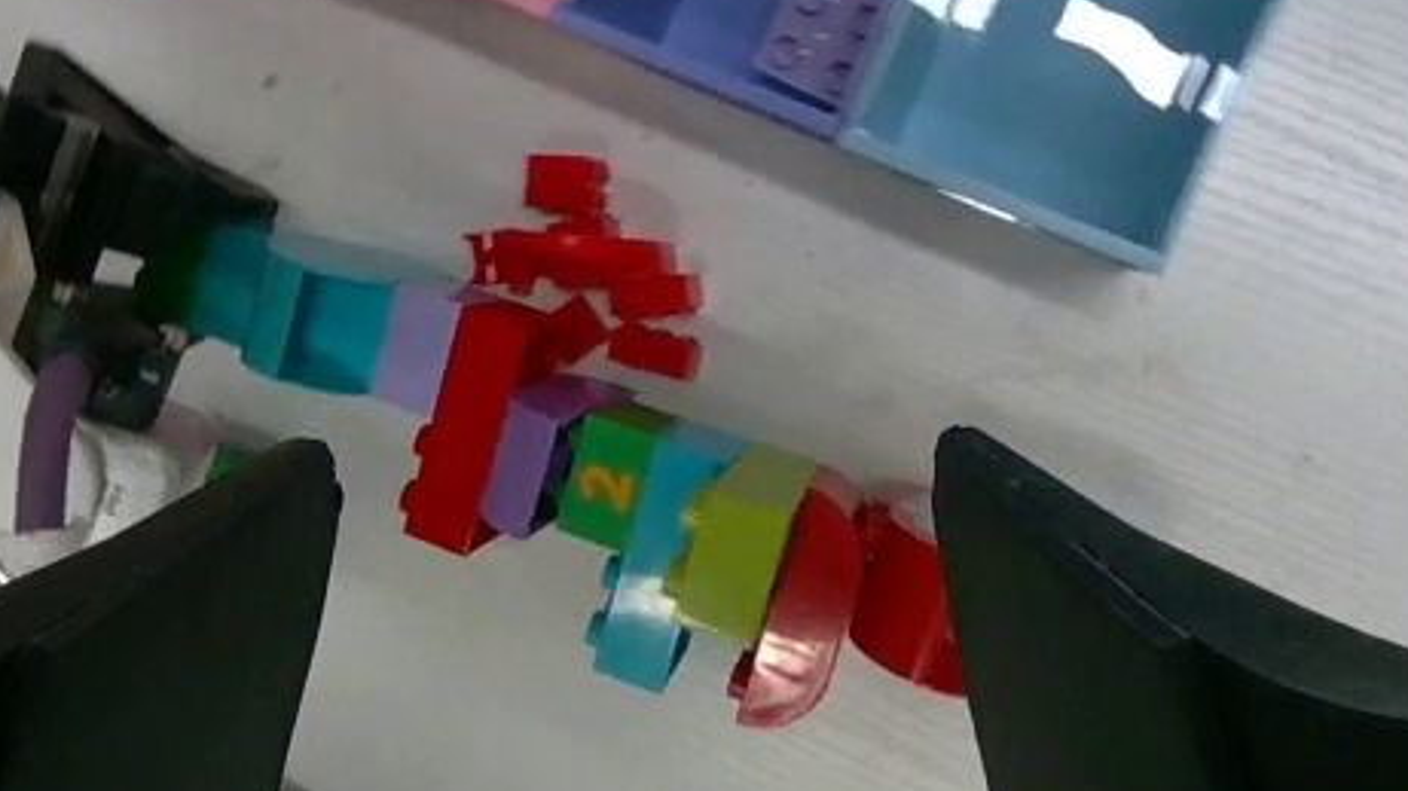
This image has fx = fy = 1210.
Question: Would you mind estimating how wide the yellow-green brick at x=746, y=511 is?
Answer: I'd put it at 2.2 centimetres.

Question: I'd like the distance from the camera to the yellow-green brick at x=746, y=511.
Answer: About 27.2 centimetres from the camera.

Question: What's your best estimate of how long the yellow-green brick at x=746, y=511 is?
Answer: It comes to about 4.9 centimetres.

